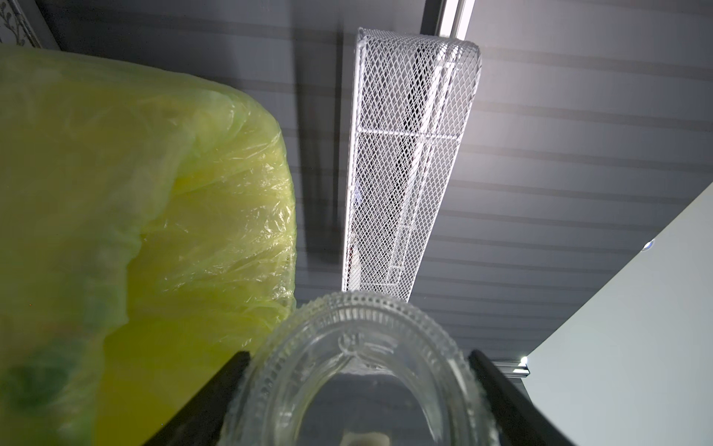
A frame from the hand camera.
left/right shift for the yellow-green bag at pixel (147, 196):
3 inches left
